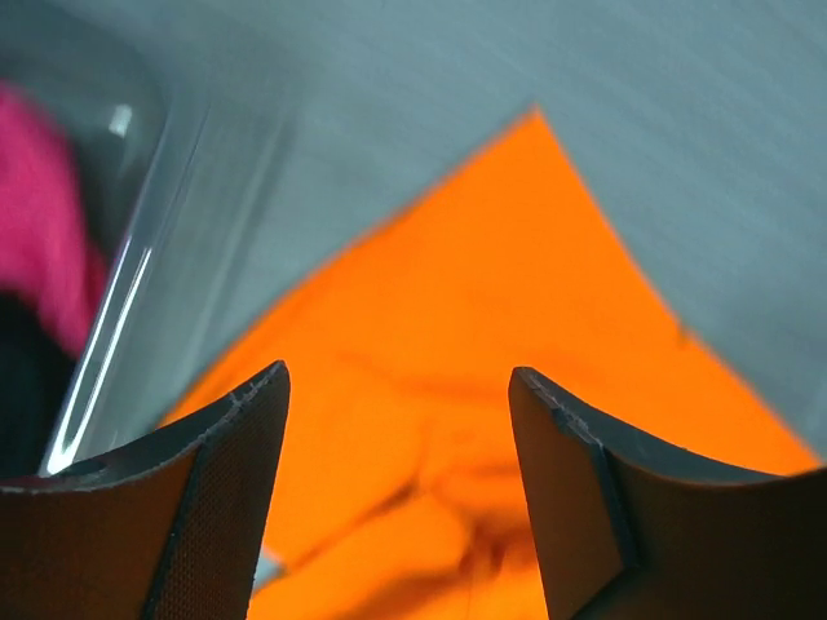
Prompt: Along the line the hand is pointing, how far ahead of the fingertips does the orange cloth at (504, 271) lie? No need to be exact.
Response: About 0.14 meters

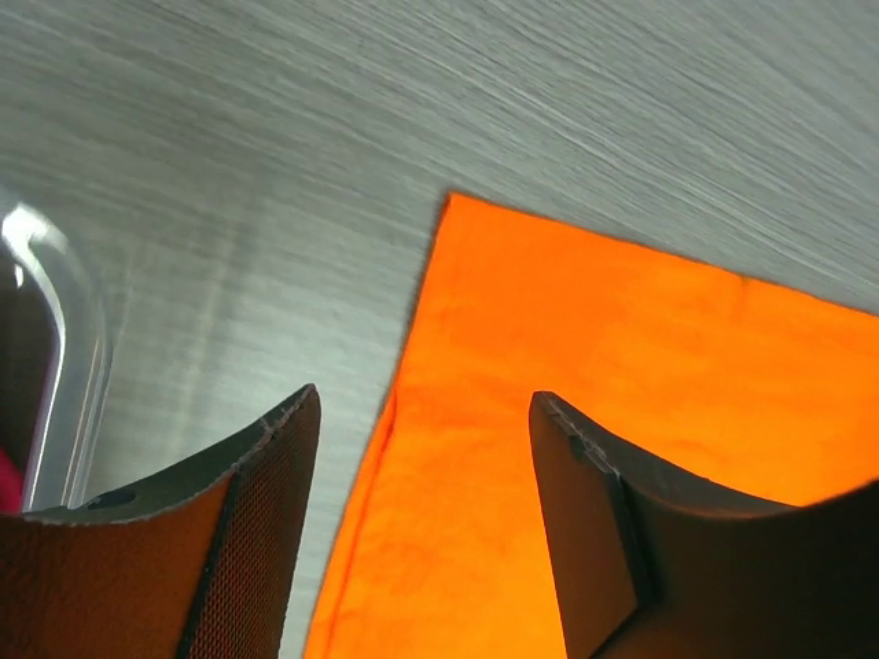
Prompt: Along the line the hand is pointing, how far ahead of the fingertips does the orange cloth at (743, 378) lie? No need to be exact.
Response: About 0.11 meters

